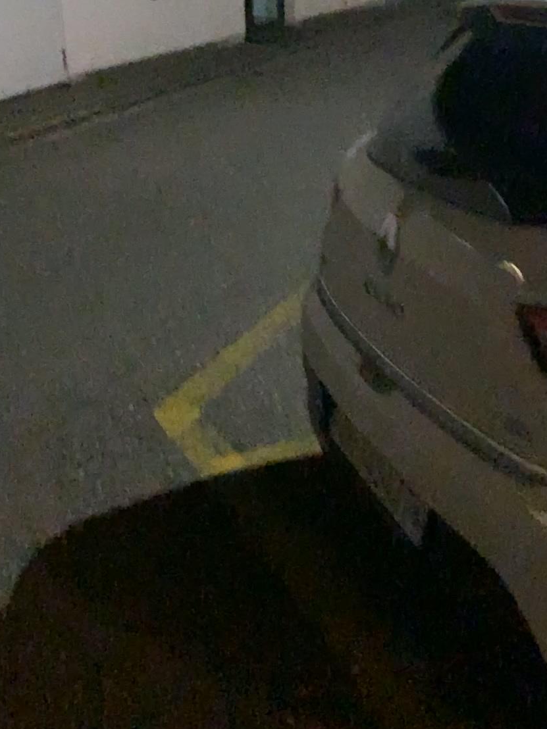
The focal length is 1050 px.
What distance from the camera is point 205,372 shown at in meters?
3.81

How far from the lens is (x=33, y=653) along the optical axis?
2418 mm

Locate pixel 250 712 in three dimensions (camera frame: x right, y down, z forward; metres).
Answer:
(-0.04, 0.70, 2.20)

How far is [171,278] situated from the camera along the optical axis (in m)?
4.87

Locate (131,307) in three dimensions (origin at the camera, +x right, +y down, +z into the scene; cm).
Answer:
(-61, -24, 453)

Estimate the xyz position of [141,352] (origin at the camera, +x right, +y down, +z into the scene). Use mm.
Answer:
(-502, -49, 4046)

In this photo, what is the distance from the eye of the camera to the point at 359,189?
2201 millimetres

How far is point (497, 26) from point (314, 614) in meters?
1.38

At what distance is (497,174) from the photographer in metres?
1.76

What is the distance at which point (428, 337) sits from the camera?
6.04 ft

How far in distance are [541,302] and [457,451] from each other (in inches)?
12.5

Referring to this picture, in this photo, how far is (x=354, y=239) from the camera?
7.38 ft

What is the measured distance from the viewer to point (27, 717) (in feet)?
7.30

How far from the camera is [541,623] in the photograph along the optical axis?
62.5 inches
